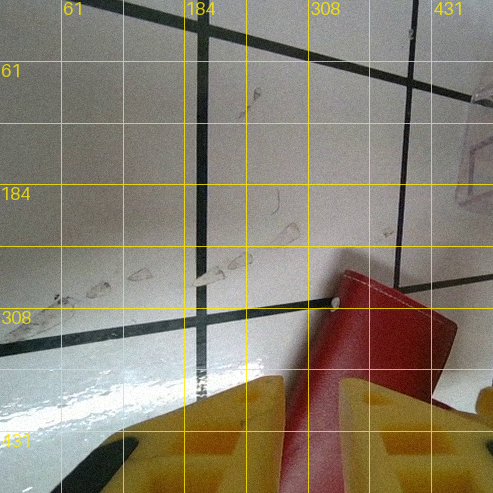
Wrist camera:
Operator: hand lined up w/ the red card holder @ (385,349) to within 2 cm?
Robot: no
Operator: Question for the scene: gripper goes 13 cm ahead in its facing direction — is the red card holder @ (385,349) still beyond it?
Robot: no
